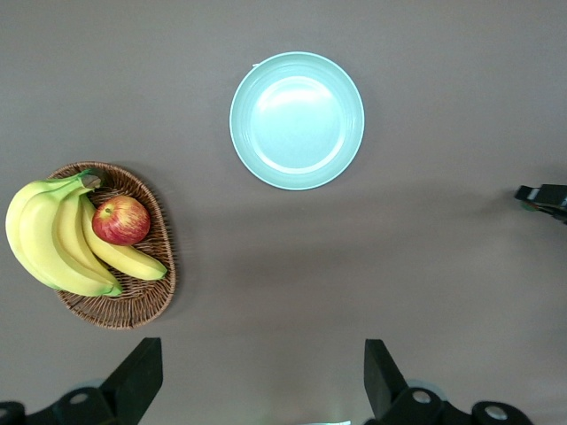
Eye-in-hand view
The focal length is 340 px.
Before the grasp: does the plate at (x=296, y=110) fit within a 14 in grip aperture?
Yes.
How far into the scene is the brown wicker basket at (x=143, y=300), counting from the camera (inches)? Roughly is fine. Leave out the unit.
23
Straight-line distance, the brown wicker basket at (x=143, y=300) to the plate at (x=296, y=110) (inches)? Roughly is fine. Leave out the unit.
16
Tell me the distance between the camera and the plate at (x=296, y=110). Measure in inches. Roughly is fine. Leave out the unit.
20
